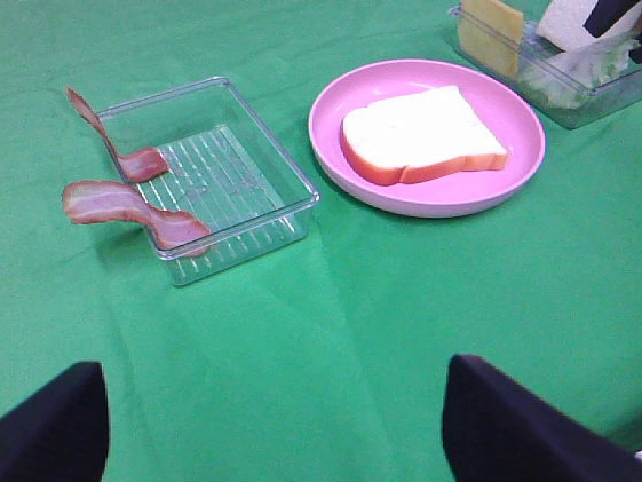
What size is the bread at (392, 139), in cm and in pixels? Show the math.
True size: about 13.1 cm
Edge pixels: (342, 148), (484, 125)
Size in pixels = sqrt((484 - 342)^2 + (148 - 125)^2) = 144 px
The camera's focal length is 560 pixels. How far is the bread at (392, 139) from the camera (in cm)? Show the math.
Depth = focal length * true size / size in pixels = 560 * 13.1 / 144 = 50.9 cm
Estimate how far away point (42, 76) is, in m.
0.637
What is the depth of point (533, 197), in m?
0.498
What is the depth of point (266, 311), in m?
0.424
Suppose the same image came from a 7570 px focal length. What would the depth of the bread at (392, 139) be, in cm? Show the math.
Depth = focal length * true size / size in pixels = 7570 * 13.1 / 144 = 688.7 cm
